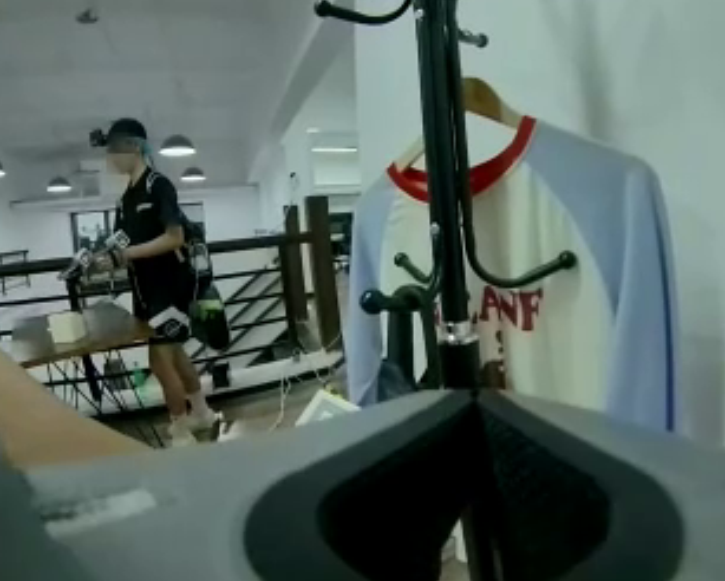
(1) At what distance from the camera does the coat rack at (435, 79) appear? (Unit: centimeters) Reply in plain English.
Solution: Its depth is about 34.8 centimeters.
(2) Relative to the spot at (327, 15), how far back does the spot at (414, 220) sit? (Unit: centimeters) Reply in plain English.
Solution: Roughly 13.7 centimeters.
(3) Compute the depth of the spot at (430, 5) in camera coordinates. (Unit: centimeters) Reply in plain English.
Solution: 31.7 centimeters, roughly.
